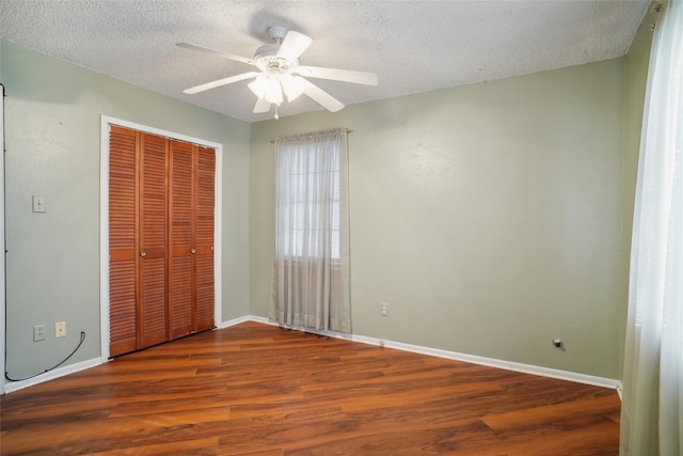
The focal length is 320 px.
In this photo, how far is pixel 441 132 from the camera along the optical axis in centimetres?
301

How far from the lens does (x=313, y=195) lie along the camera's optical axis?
357cm

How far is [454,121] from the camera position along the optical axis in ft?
9.68

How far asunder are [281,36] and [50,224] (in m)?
2.27

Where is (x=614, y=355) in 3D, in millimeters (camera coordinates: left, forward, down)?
(-2032, 2400, 946)

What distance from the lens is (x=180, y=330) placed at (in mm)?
3416

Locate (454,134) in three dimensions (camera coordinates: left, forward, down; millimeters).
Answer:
(-1031, 2951, -860)

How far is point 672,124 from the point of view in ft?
4.64

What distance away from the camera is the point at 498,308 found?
278 centimetres

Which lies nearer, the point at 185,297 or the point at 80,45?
the point at 80,45

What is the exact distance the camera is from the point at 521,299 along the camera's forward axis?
8.85 feet

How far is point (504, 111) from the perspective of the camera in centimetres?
276

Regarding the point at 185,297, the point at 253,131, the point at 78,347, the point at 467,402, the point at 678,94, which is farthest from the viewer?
the point at 253,131

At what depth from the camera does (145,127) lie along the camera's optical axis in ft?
10.1

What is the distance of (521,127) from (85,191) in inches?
145

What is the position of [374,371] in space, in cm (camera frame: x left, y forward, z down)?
(-27, 271, 121)

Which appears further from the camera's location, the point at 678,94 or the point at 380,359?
the point at 380,359

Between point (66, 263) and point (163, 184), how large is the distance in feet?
3.44

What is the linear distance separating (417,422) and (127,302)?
268cm

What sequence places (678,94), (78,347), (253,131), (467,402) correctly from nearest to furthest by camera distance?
(678,94) < (467,402) < (78,347) < (253,131)

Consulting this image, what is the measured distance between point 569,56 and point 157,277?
4.01 metres

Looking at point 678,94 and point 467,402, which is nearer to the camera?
point 678,94

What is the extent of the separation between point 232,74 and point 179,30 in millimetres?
639
